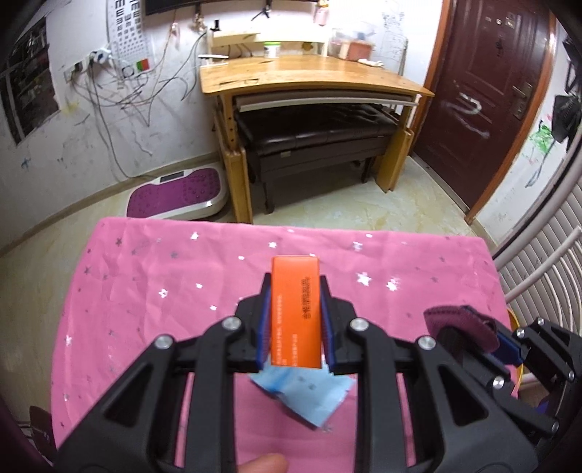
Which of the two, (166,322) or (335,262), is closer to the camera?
(166,322)

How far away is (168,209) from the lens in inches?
41.79

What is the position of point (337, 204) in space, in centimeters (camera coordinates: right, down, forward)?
(25.5, -15.3, 131.5)

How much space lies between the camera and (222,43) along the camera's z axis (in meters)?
0.853

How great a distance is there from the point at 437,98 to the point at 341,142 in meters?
1.080

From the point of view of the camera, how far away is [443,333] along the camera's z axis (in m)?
0.096

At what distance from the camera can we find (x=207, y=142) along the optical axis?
1.346 meters

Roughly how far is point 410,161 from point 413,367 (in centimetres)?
202.0

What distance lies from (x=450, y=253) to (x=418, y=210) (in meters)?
1.288

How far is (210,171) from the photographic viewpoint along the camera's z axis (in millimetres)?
1269

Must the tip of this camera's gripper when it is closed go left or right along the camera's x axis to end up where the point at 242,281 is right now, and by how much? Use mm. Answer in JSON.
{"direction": "left", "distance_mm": 50}

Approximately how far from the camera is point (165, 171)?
4.376 feet

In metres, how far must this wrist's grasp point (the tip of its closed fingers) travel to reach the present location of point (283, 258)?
0.030

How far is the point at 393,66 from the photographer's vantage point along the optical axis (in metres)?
1.347

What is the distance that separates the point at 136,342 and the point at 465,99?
1.912 metres

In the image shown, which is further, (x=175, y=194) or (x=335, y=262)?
(x=175, y=194)

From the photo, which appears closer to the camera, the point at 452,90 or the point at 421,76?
the point at 452,90

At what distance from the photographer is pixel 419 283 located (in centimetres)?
21.3

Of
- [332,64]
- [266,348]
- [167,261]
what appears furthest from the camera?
[332,64]

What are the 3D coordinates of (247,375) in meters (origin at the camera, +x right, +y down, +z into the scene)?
(-0.039, 0.120, 0.153)

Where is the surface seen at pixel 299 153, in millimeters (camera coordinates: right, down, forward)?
(22, -340, 957)

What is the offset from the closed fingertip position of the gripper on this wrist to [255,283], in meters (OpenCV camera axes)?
(-0.037, 0.015, 0.075)

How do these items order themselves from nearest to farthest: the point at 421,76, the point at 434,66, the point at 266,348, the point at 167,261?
the point at 266,348
the point at 167,261
the point at 434,66
the point at 421,76

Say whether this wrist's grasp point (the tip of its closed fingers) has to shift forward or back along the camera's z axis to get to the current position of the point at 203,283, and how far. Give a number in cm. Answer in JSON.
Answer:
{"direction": "forward", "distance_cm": 7.0}

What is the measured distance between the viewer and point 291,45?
1.027 metres

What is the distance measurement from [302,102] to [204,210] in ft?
2.354

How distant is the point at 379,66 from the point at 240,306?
1583mm
